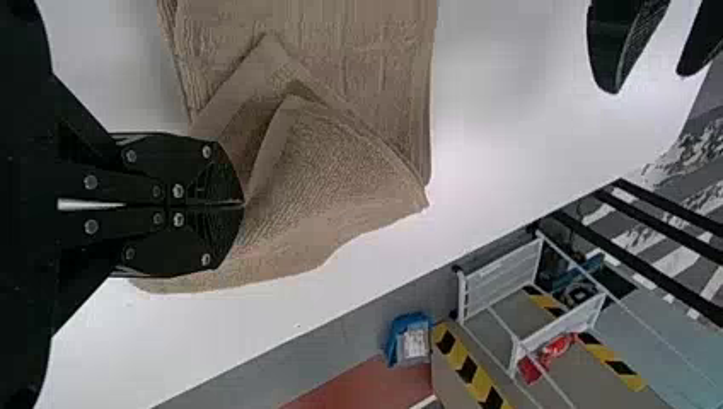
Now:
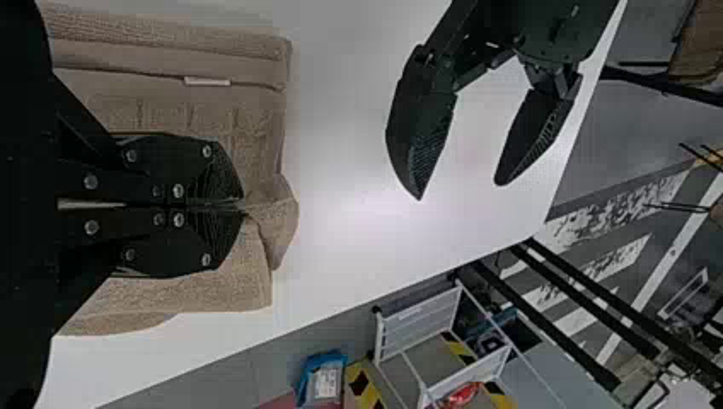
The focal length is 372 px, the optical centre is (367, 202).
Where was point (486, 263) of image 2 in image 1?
[568, 211]
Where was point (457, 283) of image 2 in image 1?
[538, 235]
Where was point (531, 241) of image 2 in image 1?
[620, 181]
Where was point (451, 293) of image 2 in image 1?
[531, 246]
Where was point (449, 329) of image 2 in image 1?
[531, 283]
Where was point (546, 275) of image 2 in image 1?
[637, 216]
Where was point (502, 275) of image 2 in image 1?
[584, 222]
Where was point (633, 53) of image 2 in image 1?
out of view
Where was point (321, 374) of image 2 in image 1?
[409, 335]
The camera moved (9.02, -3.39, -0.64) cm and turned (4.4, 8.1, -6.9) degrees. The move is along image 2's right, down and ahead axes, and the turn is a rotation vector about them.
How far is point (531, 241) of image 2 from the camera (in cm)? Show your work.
In image 1: (620, 181)
Lens distortion: small
Corrected for the turn = (620, 181) rotated by (-4.4, -8.1, 6.9) degrees = (549, 235)
Disparity in x = 549 - 531 = 18 px
Pixels from centre = 549 - 367 = 182 px
Depth = (focal length · move right - pixels from centre · move ahead) / disparity = (372 · 9.02 - 182 · (-0.64)) / 18 = (3355.44 - (-116.48)) / 18 = 3471.92 / 18 = 192.9 cm
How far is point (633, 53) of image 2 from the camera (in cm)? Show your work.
In image 1: out of view, so can't triangulate
Estimated depth ≈ 194.5 cm
